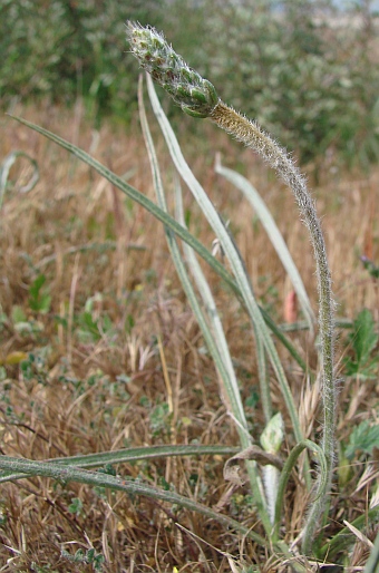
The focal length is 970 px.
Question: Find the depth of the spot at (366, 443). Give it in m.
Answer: 0.310 m.

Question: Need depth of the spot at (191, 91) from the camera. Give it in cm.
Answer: 22.8 cm.

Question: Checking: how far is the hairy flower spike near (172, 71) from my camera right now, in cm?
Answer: 22.7 cm.

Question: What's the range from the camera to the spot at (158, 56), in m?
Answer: 0.227 m.

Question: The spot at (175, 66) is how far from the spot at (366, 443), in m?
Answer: 0.144 m.

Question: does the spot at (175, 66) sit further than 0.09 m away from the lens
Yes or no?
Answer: Yes.

